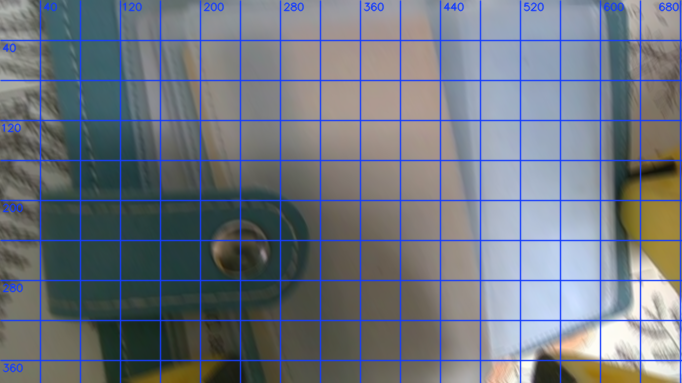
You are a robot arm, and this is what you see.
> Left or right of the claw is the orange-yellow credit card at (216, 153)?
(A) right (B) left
B
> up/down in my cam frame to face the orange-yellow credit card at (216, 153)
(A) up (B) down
A
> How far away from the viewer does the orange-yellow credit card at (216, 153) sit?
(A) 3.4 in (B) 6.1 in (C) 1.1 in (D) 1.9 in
A
